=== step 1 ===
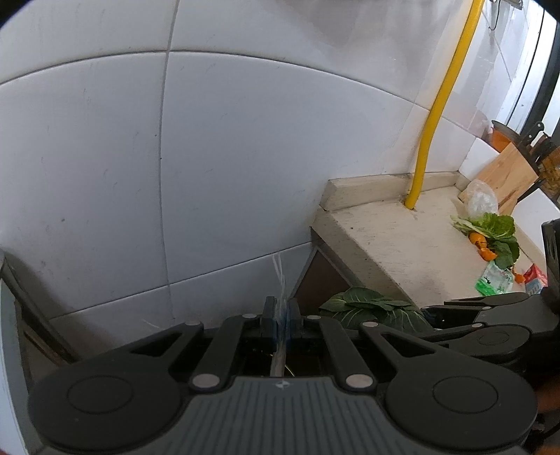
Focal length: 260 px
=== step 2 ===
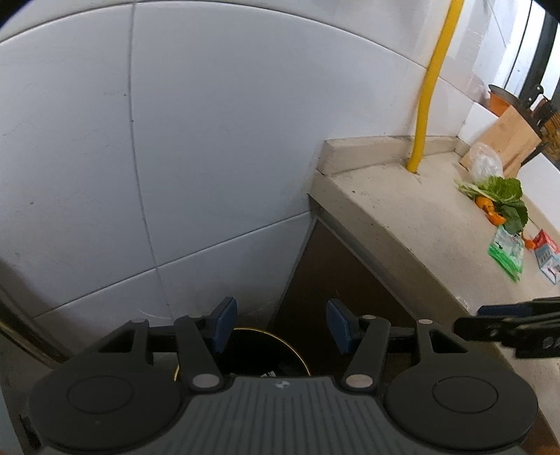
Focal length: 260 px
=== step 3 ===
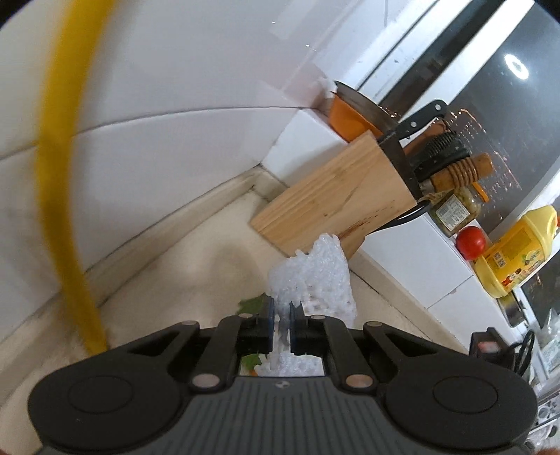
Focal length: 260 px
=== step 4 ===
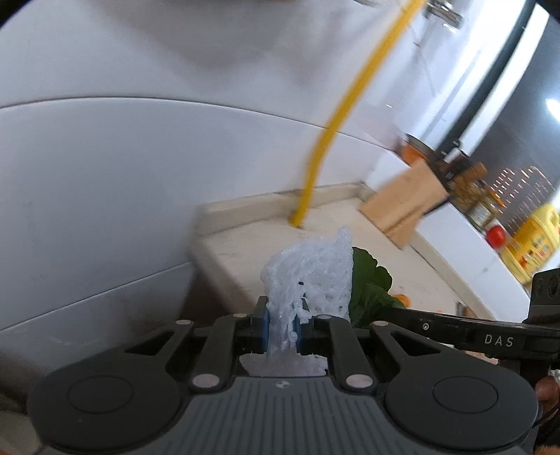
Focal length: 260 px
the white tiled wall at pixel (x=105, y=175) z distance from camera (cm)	17.3
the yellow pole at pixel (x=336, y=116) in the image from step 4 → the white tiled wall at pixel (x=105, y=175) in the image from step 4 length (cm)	32.1
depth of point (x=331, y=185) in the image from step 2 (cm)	30.3
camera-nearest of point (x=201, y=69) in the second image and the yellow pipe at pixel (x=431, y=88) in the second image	point (x=201, y=69) in the second image
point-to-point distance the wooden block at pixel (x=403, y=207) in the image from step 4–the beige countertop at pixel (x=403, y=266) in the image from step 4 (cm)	14.8
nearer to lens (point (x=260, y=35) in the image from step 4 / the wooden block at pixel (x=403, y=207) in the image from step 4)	point (x=260, y=35) in the image from step 4
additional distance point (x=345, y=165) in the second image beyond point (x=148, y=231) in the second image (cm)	9.3
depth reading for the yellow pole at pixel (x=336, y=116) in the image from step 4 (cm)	35.5
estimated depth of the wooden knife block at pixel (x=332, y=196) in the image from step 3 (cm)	32.9
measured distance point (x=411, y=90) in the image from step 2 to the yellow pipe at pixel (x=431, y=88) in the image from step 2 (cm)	3.6
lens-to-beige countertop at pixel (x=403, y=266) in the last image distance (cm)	56.3
